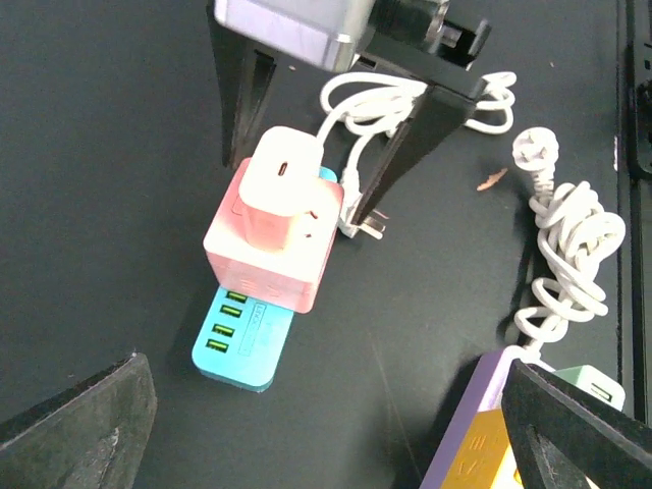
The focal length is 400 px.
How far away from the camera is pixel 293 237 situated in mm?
189

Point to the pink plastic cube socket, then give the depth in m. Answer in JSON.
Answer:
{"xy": [268, 259], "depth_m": 0.190}

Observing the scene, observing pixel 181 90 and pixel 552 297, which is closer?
pixel 552 297

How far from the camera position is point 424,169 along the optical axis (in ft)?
1.12

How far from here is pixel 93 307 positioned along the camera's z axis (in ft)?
0.85

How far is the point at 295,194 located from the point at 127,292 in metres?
0.17

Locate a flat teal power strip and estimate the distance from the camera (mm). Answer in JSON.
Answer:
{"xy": [235, 341], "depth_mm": 219}

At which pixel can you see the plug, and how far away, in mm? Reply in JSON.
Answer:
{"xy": [281, 175], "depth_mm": 167}

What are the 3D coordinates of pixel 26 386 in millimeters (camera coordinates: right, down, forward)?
(-179, 83, 236)

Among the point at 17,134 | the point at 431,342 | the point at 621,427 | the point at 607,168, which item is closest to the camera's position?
the point at 621,427

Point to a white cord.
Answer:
(571,242)

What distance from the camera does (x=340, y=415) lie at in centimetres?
25.4

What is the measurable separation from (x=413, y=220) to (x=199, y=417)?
208 millimetres

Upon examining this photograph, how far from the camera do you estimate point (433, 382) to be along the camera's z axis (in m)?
0.27

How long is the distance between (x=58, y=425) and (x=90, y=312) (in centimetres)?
22.2

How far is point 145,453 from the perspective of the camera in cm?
23.0

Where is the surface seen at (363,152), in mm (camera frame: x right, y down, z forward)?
(31, -81, 342)

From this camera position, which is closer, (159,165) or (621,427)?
(621,427)

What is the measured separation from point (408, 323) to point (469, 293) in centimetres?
5.5

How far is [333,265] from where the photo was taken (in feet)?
0.97

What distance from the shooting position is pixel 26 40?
34.1cm
